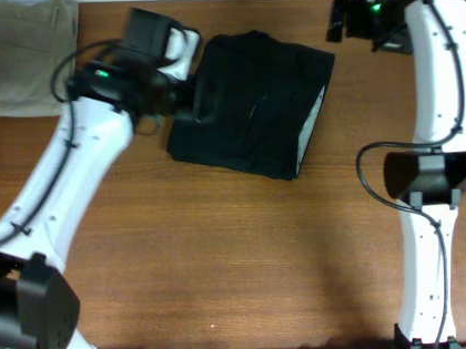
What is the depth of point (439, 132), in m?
0.582
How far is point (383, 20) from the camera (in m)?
0.711
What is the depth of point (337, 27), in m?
0.773
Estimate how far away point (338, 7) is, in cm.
77.1
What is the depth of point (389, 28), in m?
0.717
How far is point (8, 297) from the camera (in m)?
0.468
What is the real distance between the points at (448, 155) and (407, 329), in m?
0.243
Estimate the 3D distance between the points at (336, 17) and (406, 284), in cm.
40.2
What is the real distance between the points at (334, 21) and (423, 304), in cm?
42.2
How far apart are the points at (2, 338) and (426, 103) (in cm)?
51.6
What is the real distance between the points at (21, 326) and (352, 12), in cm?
59.7
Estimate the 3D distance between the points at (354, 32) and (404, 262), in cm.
33.7
